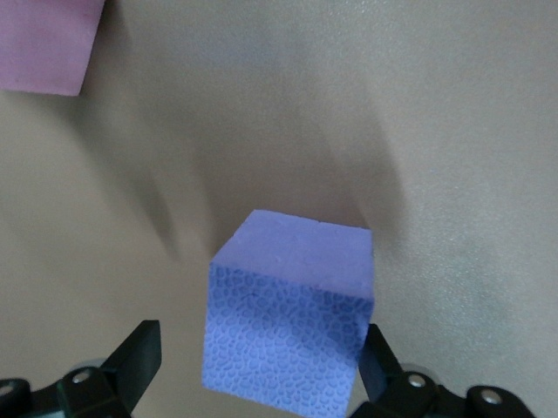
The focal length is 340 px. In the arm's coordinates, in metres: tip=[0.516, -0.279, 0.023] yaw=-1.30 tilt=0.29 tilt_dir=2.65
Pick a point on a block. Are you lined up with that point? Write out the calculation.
Block: pixel (291, 296)
Going straight down, the gripper lands at: (260, 340)
Offset right in the image ≈ 0.022 m
Offset up in the image ≈ 0.046 m
Image right, in the arm's axes = (cos(yaw), sin(yaw)) = (cos(-1.30), sin(-1.30)) = (0.267, -0.964)
Image up, in the arm's axes = (-sin(yaw), cos(yaw)) = (0.964, 0.267)
Move = offset right × image right + offset up × image up = 0.022 × (0.267, -0.964) + 0.046 × (0.964, 0.267) = (0.050, -0.009) m
New position = tip + move = (0.516, -0.279) + (0.050, -0.009) = (0.566, -0.288) m
Distance to move = √(0.050² + (-0.009)²) = 0.051 m
Lined up (within 0.02 m)? 0.051 ≥ 0.02, so no
